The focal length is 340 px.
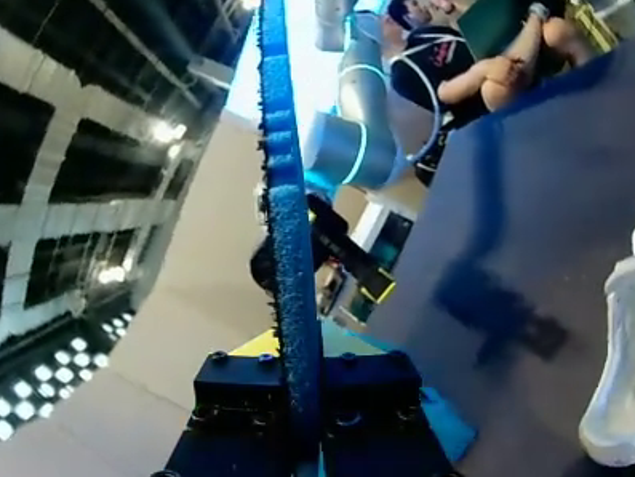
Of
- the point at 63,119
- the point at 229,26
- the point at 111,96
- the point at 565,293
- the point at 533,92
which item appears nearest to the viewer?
the point at 565,293

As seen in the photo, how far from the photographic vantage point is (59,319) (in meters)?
5.130

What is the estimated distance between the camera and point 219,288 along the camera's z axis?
2.600 metres

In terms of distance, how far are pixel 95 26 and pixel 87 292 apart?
16.272 ft

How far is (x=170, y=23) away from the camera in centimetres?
410.8

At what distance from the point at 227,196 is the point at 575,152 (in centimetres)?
230.4

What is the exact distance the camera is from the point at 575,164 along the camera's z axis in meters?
0.404

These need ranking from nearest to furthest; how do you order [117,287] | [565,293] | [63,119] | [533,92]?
[565,293], [533,92], [63,119], [117,287]

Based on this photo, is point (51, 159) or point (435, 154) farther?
point (51, 159)

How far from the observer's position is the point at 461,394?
1.520 ft

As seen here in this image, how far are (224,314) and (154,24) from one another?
13.945 feet

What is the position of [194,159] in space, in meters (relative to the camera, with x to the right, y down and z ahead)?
(-2.595, -1.612, 6.642)

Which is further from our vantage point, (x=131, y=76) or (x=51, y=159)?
(x=131, y=76)

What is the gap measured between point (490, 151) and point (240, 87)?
1.672 meters

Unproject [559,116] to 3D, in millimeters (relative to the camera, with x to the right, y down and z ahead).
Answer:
(446, -205, 474)

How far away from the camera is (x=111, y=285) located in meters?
6.321

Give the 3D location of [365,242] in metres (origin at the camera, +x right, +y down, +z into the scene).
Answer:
(0.260, 0.024, 1.832)

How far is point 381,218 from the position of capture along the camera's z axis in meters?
1.823

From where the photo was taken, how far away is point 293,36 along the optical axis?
5.333ft

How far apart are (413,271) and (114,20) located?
15.176ft

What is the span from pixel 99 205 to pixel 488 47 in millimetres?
5866

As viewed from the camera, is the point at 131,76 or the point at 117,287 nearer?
the point at 131,76

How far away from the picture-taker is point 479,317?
51.8 cm
